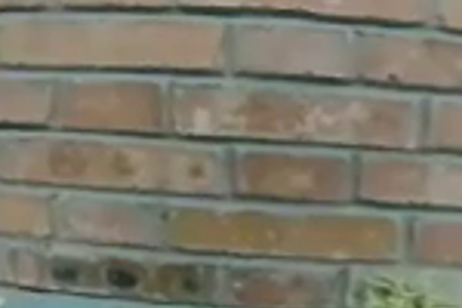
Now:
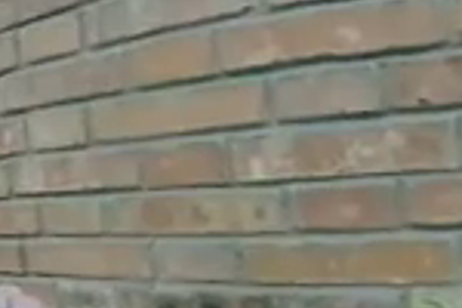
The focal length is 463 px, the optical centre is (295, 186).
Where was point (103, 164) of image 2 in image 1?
[3, 94]
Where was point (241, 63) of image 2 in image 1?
[201, 0]
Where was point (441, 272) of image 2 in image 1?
[383, 250]
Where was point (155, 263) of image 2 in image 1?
[55, 219]
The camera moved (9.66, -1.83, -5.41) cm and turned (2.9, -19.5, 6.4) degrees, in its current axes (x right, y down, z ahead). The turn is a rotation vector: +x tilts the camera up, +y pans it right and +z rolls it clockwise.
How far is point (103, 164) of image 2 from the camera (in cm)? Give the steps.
In image 1: (3, 94)
Lens distortion: too large to triangulate
Depth by eye ≈ 55.4 cm
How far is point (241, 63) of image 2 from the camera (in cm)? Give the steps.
In image 1: (201, 0)
Lens distortion: too large to triangulate
Depth by eye ≈ 47.9 cm
